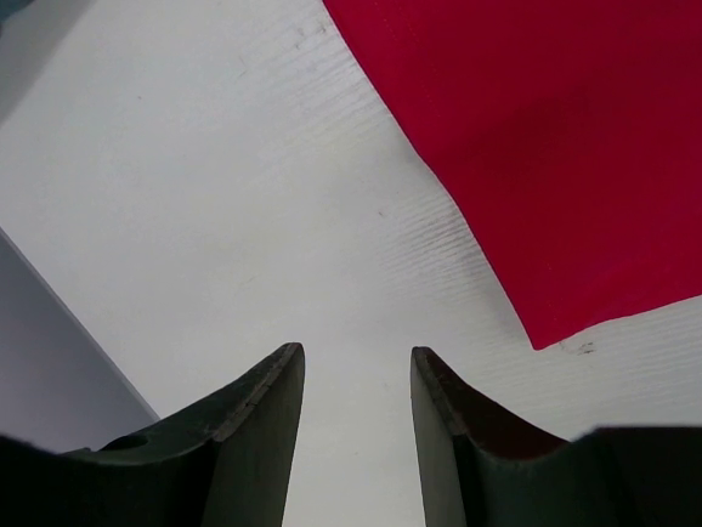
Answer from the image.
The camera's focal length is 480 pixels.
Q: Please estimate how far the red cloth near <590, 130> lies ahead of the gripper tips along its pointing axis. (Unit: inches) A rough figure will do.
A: about 3in
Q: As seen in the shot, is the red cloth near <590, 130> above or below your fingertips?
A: above
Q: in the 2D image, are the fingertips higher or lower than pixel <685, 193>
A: lower
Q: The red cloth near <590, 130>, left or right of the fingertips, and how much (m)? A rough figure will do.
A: right 0.09m
